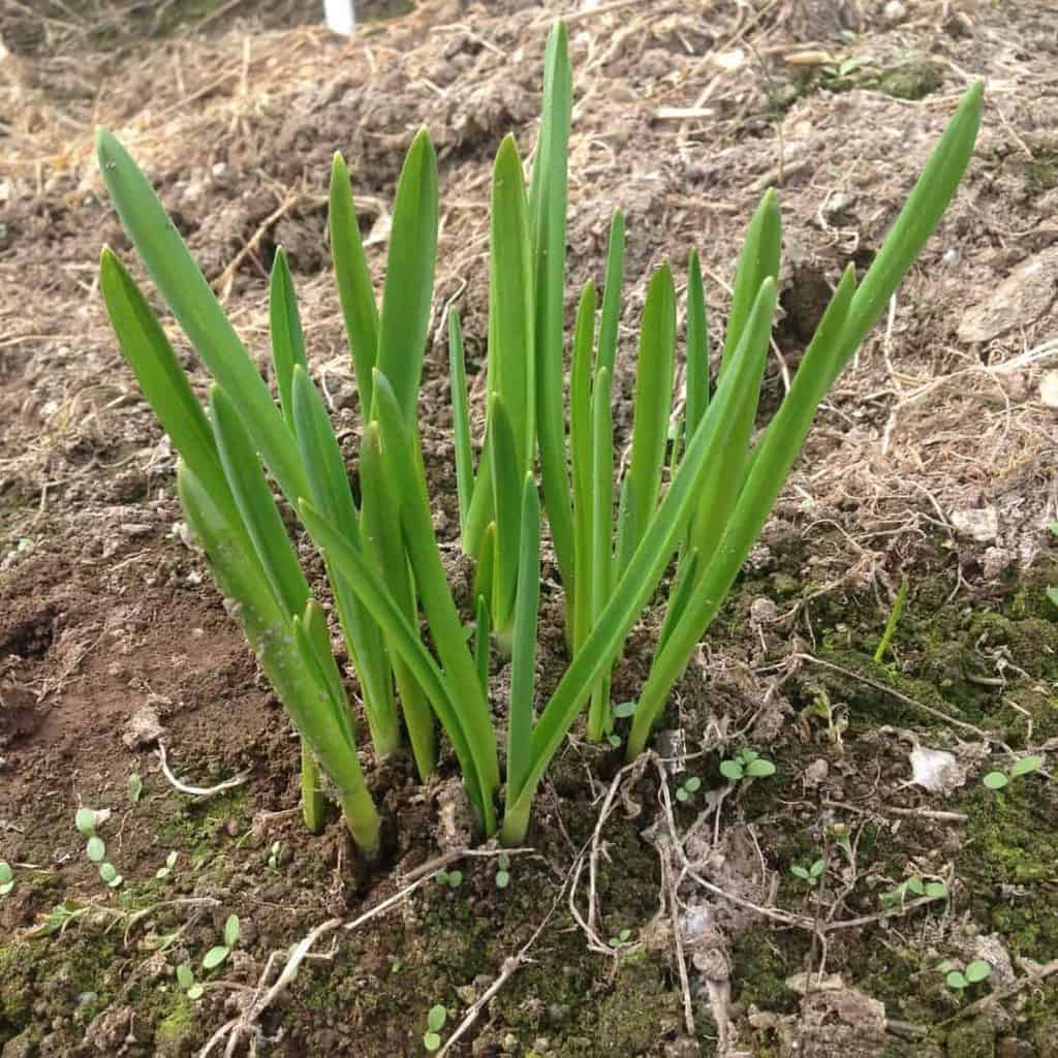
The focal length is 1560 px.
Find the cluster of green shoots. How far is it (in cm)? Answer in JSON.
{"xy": [497, 494], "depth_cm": 42.3}
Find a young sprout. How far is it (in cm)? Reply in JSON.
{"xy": [892, 621], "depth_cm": 51.1}
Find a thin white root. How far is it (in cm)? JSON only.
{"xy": [196, 788], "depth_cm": 49.1}
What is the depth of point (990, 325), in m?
0.604
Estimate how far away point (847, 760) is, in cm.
48.7
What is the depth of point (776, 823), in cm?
47.6
